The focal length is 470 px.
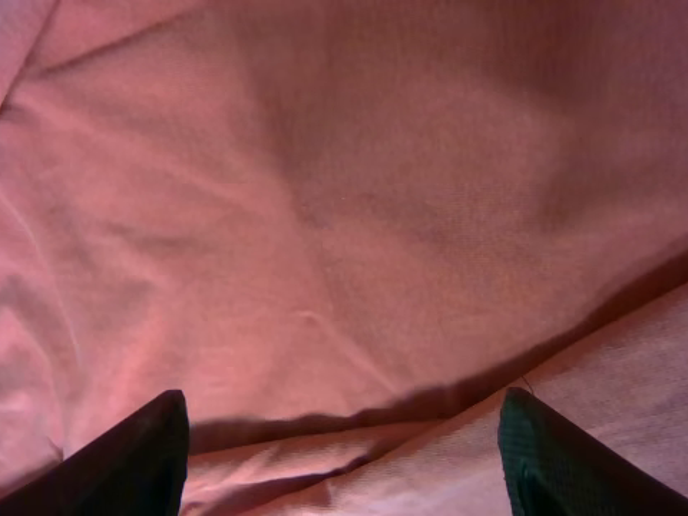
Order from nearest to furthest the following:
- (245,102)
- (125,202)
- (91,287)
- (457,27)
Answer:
(457,27), (245,102), (125,202), (91,287)

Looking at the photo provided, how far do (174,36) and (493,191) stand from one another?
97mm

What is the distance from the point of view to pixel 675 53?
98 mm

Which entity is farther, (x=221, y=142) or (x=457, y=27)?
(x=221, y=142)

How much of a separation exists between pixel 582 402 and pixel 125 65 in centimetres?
16.9

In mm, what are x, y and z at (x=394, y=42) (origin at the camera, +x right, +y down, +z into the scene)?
(12, -52, 112)

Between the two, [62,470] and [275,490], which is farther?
[275,490]

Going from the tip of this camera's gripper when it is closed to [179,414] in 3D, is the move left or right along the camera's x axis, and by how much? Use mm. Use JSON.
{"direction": "left", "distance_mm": 31}

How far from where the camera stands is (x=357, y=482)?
185 millimetres

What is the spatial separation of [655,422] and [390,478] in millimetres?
93

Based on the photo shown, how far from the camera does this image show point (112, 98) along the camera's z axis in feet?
0.465

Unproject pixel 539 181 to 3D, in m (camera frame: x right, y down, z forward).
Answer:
(0.049, -0.019, 0.117)

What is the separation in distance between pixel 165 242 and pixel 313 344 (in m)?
0.063

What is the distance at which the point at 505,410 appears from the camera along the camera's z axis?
3.69 inches

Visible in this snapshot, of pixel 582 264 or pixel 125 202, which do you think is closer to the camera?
pixel 582 264

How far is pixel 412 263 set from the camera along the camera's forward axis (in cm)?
13.8

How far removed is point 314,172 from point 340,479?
12.6 centimetres

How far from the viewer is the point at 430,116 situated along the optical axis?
11.8 centimetres

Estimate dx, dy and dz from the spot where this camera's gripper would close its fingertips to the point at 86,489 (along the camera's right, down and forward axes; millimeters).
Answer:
(-32, -5, -36)

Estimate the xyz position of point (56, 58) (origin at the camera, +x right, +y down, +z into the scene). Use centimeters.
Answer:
(-8.9, -6.2, 14.1)

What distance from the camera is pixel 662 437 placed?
0.140 m

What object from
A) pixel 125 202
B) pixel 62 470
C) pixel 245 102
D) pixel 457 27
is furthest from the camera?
pixel 125 202

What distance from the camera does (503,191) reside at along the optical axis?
0.121 m

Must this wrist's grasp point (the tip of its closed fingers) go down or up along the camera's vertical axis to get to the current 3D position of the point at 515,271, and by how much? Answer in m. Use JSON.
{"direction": "up", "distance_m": 0.031}

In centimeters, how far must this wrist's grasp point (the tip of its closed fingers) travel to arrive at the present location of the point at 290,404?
9.1

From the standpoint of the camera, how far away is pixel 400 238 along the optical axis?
13.5 cm
